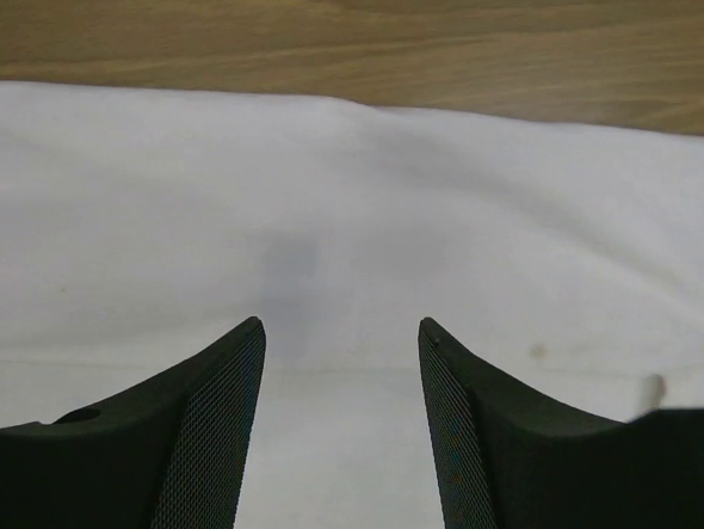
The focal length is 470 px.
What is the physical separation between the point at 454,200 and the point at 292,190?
77 millimetres

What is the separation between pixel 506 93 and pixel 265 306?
15.4 cm

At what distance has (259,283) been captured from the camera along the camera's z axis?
22.3 cm

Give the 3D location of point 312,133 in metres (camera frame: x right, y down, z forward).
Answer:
(-0.018, -0.060, 0.214)

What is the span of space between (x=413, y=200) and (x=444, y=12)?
3.41 inches

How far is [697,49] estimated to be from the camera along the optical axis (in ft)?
0.745

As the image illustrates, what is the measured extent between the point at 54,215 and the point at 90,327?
0.054 metres

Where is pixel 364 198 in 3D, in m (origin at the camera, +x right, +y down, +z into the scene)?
(0.006, -0.031, 0.221)

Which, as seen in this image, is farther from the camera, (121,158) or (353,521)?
(353,521)

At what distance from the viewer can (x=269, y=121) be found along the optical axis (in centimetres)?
21.1

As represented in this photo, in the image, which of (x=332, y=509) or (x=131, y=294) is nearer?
(x=131, y=294)

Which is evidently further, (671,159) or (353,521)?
(353,521)

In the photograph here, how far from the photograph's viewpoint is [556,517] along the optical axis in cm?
5.4

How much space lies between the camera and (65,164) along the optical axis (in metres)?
0.206

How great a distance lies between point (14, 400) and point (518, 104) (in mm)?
283

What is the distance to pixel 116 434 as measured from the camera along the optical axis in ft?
0.205

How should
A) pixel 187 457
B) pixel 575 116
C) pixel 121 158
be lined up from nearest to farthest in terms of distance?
pixel 187 457 < pixel 121 158 < pixel 575 116

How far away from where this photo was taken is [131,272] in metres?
0.217

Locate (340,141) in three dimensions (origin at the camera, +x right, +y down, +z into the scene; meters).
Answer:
(-0.005, -0.057, 0.216)

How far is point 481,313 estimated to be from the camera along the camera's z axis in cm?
23.7

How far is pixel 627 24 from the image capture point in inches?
8.75

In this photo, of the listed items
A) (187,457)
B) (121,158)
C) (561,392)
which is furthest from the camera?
(561,392)

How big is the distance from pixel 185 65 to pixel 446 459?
0.634ft
